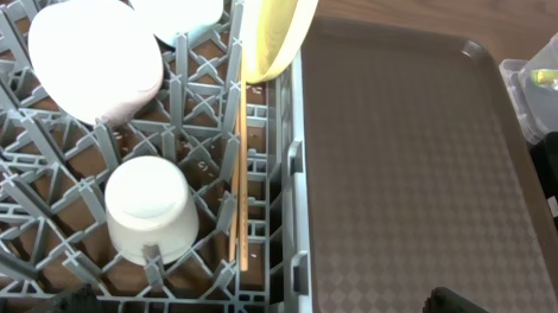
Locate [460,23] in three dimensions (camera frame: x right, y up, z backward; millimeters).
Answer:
(274, 202, -600)

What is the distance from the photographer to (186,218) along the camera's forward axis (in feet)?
0.952

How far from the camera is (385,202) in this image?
1.409ft

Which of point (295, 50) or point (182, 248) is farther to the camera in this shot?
point (295, 50)

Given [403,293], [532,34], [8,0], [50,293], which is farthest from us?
[532,34]

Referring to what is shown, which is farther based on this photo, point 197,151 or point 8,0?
point 8,0

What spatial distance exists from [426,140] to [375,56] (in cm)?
13.5

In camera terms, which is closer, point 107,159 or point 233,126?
point 107,159

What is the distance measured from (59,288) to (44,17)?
0.746ft

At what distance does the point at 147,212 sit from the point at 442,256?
313mm

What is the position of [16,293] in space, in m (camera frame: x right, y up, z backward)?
(-0.213, -0.111, -0.297)

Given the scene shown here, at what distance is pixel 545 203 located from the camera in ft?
1.493

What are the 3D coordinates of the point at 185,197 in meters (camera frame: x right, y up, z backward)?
(-0.067, -0.030, -0.275)

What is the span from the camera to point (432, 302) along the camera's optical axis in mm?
93

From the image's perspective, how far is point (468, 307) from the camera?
81 mm

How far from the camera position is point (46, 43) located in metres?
0.300

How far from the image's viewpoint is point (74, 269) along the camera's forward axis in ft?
0.949

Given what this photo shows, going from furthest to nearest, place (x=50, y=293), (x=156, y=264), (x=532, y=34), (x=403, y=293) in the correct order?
(x=532, y=34), (x=403, y=293), (x=50, y=293), (x=156, y=264)

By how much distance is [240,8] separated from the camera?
1.276 ft

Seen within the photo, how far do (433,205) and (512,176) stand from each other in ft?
0.412

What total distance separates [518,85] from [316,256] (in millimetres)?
395

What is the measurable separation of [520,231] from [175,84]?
1.363 ft

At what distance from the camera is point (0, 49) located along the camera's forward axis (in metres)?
0.398
